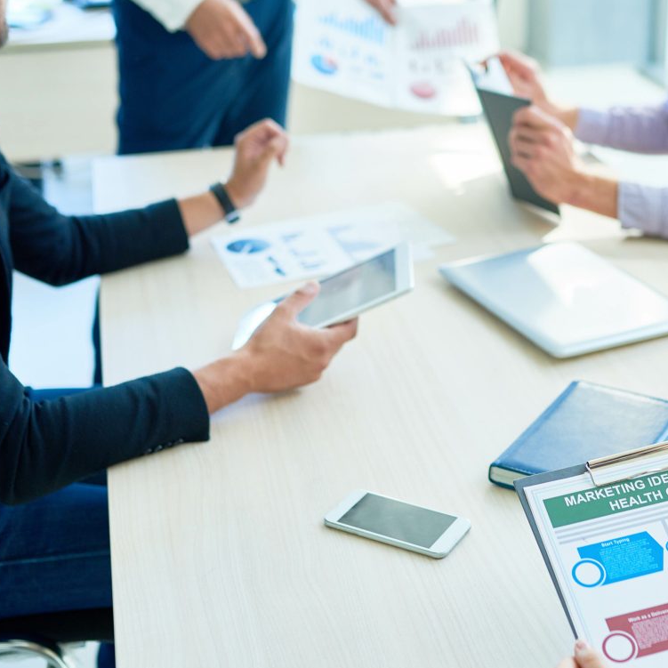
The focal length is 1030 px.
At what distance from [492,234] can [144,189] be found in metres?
0.69

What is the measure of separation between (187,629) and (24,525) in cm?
46

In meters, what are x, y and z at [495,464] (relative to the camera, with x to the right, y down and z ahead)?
(0.16, 0.13, 1.03)

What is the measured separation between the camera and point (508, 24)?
20.2 ft

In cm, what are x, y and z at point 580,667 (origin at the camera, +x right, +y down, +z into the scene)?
(18, 24, 74)

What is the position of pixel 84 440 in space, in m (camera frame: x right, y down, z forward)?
(-0.26, 0.11, 1.11)

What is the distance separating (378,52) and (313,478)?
128 cm

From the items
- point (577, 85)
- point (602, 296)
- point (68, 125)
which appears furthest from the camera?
point (577, 85)

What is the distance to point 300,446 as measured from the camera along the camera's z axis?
1138mm

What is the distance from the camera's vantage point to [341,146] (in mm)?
2147

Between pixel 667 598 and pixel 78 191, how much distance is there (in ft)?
11.9

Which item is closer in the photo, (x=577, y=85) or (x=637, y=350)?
(x=637, y=350)

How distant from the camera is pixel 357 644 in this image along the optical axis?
2.82 ft

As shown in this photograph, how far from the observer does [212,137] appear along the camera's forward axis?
2368mm

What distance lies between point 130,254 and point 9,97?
6.72 feet

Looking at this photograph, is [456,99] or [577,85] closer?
[456,99]

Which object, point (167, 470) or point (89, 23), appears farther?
point (89, 23)

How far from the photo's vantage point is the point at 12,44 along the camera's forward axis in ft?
10.9

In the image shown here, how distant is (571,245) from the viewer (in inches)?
60.8

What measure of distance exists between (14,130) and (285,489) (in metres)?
2.73

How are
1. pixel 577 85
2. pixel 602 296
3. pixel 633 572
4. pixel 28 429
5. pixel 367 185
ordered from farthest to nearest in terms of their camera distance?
1. pixel 577 85
2. pixel 367 185
3. pixel 602 296
4. pixel 28 429
5. pixel 633 572

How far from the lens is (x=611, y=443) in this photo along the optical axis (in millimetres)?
1054

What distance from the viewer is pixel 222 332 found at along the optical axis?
1403 millimetres
